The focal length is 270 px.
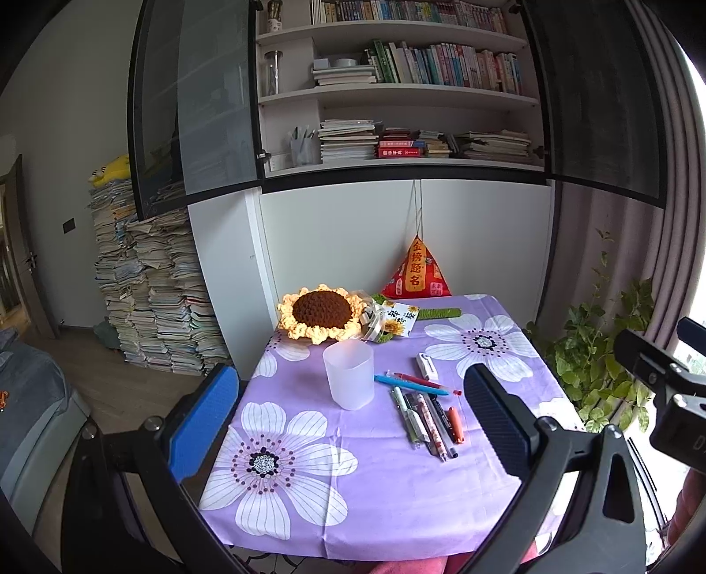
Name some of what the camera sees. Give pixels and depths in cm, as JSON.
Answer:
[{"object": "translucent white cup", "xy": [348, 375], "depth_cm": 38.2}, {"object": "crocheted sunflower", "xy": [321, 312], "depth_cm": 57.5}, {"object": "flower card", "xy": [392, 321], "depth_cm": 59.6}, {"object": "red triangular pouch", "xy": [416, 275], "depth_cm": 78.1}, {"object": "crochet sunflower", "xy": [438, 313], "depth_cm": 63.2}, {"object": "blue pen", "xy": [409, 384], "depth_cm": 43.4}]

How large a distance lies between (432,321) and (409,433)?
31.9 cm

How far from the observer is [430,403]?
400 mm

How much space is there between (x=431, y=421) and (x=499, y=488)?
153 millimetres

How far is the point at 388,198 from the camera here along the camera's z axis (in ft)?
2.687

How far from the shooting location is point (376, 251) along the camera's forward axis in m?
0.895

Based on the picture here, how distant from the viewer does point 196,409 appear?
76mm

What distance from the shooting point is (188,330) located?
3.578ft

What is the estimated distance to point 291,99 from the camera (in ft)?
2.395

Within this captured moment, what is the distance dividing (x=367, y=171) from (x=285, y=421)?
0.731 metres

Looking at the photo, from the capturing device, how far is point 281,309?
61.4 centimetres

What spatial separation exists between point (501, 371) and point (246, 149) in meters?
0.922

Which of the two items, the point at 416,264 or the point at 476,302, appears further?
the point at 416,264

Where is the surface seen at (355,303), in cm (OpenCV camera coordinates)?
(0.2, 3.4, 63.1)

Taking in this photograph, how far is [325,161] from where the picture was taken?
2.690ft

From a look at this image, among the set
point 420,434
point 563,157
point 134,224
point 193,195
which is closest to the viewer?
point 420,434

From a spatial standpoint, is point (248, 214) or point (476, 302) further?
point (248, 214)

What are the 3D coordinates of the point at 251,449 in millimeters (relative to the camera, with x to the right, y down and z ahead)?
(-158, 246, 340)
